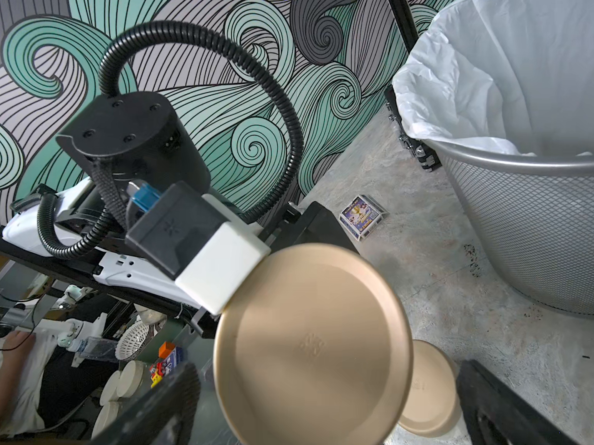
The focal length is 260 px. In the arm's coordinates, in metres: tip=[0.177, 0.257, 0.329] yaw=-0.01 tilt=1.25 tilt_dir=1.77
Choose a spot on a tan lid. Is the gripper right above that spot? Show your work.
Tan lid: at (431, 415)
Going straight down, the gripper lands at: (332, 379)
Gap right in the image: about -0.016 m (measured parallel to the ground, though from here the point appears right of the landing spot)
Gap up in the image: about 0.015 m (measured parallel to the ground, though from here the point appears below the landing spot)
Image right, in the arm's axes = (cos(yaw), sin(yaw)) = (cos(-0.01), sin(-0.01)) = (1.000, -0.010)
Image up, in the arm's axes = (-sin(yaw), cos(yaw)) = (0.010, 1.000)
Move = gap right * image right + gap up * image up = -0.016 * (1.000, -0.010) + 0.015 * (0.010, 1.000) = (-0.016, 0.015) m
Goal = tip + move = (0.177, 0.257) + (-0.016, 0.015) = (0.161, 0.272) m
Distance to move = sqrt((-0.016)^2 + 0.015^2) = 0.022 m
Lined up (within 0.02 m)? 0.022 >= 0.02, so no
